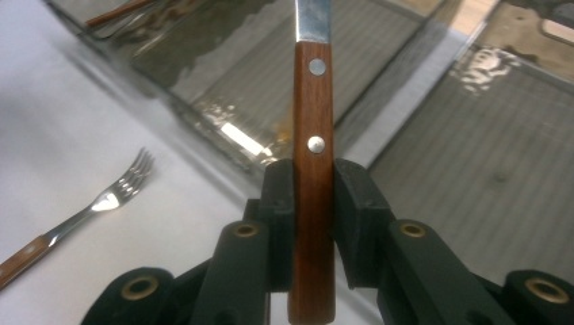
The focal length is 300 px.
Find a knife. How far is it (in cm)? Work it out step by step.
Position in the image: (312, 294)
Endpoints: (294, 161), (332, 161)
Size in the image = 332 - 294 = 38 px
True size ≈ 1.1 cm
Distance = focal length * true size / size in the image = 300 * 1.1 / 38 = 8.7 cm
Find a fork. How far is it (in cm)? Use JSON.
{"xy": [125, 188], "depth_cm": 25.5}
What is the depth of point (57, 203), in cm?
25.5
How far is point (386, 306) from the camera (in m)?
0.066
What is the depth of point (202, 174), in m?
0.257
